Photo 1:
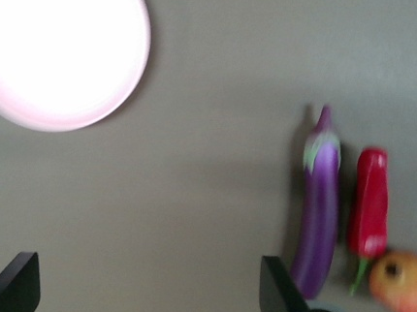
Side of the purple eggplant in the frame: right.
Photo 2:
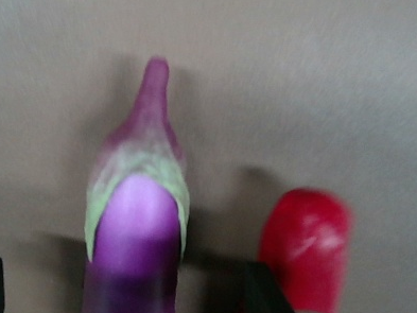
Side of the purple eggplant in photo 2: left.
